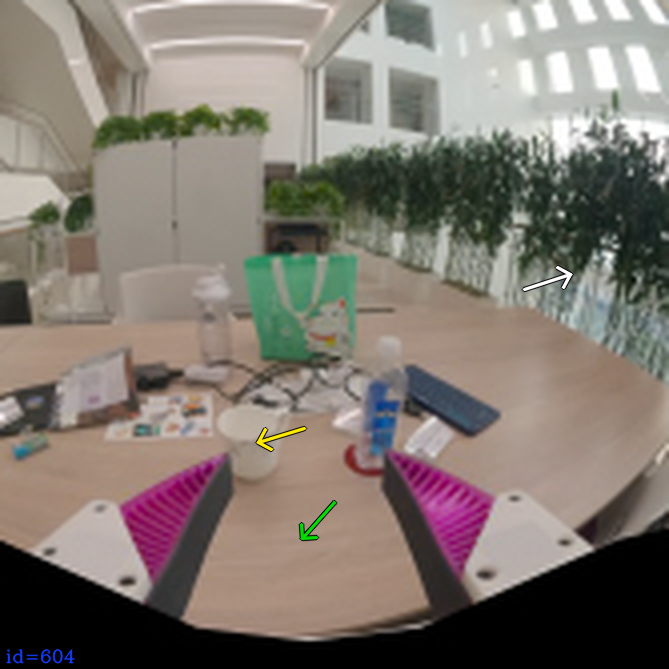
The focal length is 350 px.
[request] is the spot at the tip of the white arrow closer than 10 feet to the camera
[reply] yes
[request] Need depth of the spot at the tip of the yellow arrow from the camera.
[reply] around 1.5 feet
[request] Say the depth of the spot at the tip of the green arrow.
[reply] around 1.3 feet
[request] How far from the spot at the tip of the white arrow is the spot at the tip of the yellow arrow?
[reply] around 8.8 feet
